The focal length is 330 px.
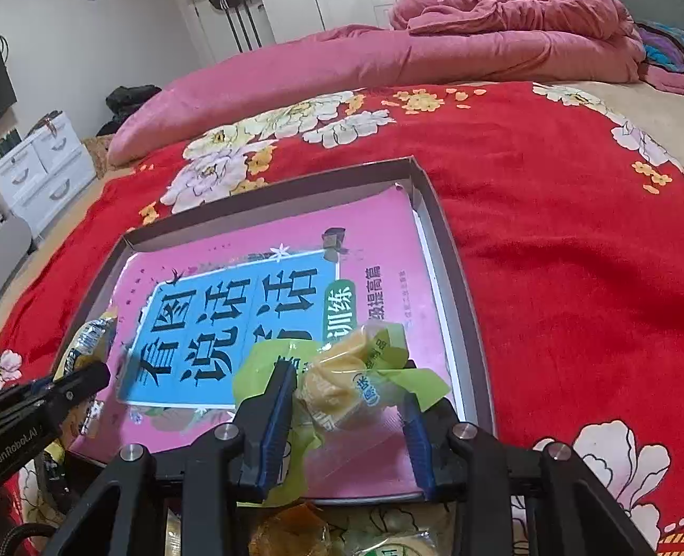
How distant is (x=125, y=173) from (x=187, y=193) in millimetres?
459

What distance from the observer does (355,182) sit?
25.2 cm

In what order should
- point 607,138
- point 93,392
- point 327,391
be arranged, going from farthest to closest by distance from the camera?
1. point 607,138
2. point 93,392
3. point 327,391

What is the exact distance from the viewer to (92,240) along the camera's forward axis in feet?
1.194

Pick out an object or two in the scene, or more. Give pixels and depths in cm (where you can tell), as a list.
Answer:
- book [265,297]: 21.2 cm
- blanket [588,260]: 15.2 cm
- orange-yellow snack packet [292,545]: 8.7 cm
- box [456,276]: 15.8 cm
- green-edged clear wrapper [344,381]

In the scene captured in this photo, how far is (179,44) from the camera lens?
218.8 cm

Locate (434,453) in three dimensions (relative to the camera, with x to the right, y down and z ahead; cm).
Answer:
(2.3, 4.3, 6.9)

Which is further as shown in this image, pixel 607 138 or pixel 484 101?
pixel 484 101

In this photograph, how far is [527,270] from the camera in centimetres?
16.8

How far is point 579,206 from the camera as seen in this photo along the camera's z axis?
18.1 cm

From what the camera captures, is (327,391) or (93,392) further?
(93,392)

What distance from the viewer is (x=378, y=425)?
9.6 centimetres

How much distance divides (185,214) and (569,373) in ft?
1.047

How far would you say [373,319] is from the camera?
18.0 cm

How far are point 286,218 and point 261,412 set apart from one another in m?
0.207

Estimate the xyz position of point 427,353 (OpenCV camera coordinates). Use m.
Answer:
(0.043, 0.038, 0.157)

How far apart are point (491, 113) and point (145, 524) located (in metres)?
0.416

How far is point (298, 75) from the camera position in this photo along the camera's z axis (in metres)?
0.513
